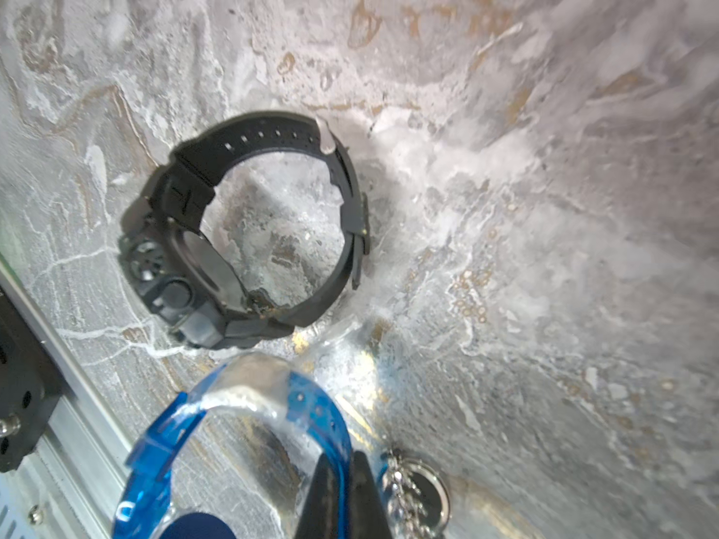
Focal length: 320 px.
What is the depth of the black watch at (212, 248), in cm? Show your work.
True size: about 7.4 cm
Opposite edges: (131, 286), (357, 181)
Apparent size = sqrt((357 - 131)^2 + (286 - 181)^2) = 249 px
Depth = focal length * true size / apparent size = 320 * 7.4 / 249 = 9.5 cm
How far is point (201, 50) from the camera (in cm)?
15.3
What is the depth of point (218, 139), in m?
0.117
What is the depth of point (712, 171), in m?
0.090
